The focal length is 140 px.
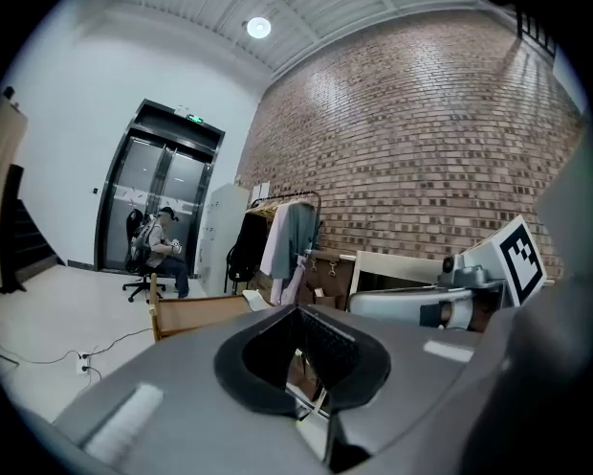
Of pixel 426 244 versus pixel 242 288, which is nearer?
pixel 426 244

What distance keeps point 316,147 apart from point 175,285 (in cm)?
282.5

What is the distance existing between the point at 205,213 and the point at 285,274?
2632 millimetres

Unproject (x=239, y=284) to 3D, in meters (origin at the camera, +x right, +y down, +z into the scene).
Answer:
(-0.906, 0.758, 2.148)

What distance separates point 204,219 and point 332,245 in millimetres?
2668

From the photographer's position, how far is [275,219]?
1063mm

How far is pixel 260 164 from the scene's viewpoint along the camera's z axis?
2293 millimetres

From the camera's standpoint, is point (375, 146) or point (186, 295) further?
point (186, 295)

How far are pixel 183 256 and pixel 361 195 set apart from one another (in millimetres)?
3301

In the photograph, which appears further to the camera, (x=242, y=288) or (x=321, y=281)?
(x=242, y=288)

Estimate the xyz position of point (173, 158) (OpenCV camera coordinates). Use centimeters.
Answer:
(-243.9, -157.5, 212.7)

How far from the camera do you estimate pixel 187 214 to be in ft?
8.303

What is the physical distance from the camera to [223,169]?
279.6cm

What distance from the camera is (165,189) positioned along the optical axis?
214.2cm

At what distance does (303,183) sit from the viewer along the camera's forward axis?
1.555 metres

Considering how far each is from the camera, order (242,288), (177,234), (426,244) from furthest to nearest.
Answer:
(177,234) → (242,288) → (426,244)

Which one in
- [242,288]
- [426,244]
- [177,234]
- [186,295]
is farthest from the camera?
[177,234]

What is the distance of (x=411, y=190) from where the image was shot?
85.2 centimetres

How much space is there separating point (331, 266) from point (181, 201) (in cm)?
314.5

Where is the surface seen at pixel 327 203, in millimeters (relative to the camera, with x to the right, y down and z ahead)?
(292, -320, 1319)

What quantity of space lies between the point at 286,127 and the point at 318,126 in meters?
0.712

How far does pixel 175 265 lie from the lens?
1.627 m

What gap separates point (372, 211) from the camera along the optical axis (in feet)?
3.402
